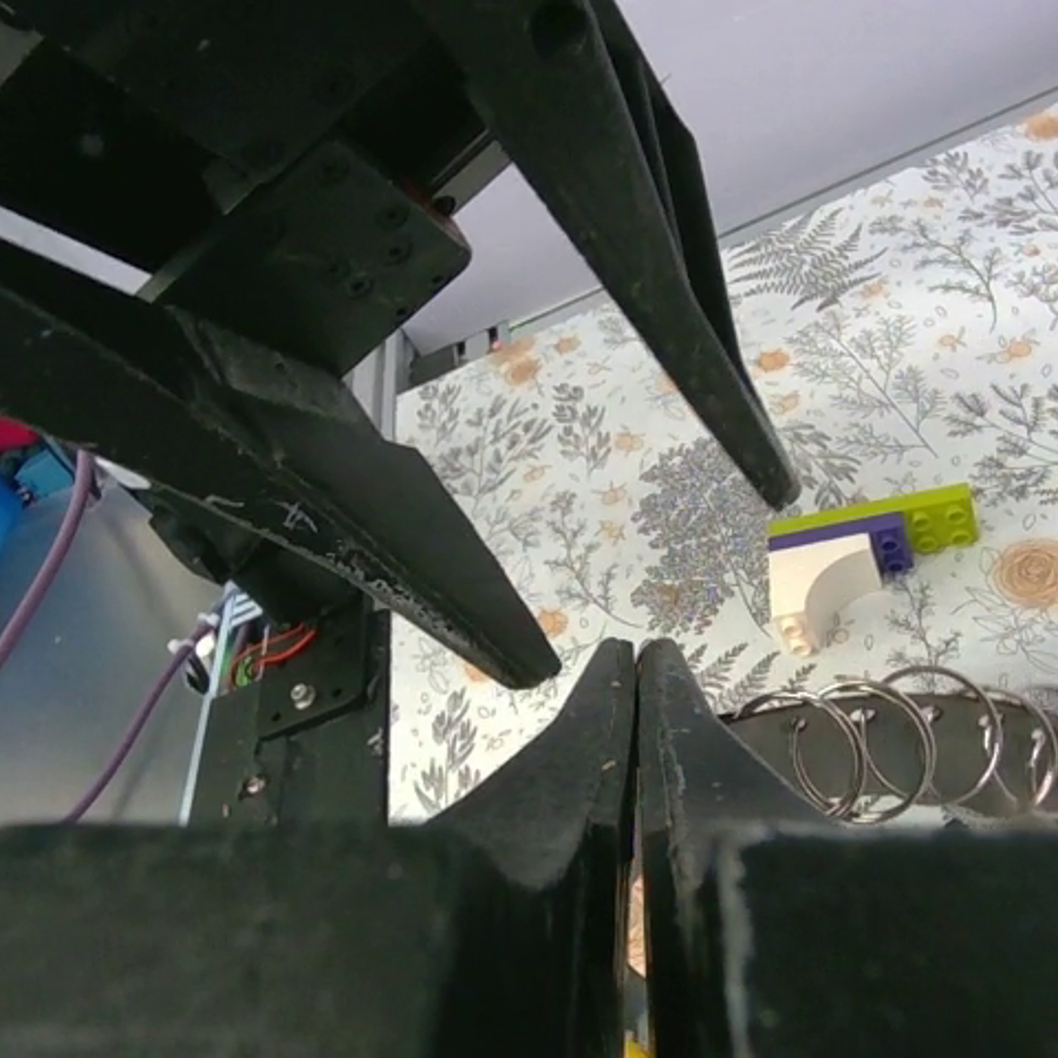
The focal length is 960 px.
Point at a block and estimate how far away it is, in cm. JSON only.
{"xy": [825, 571], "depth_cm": 43.9}
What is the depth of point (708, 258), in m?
0.175
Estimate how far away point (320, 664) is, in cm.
56.0
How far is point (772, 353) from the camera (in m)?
0.608
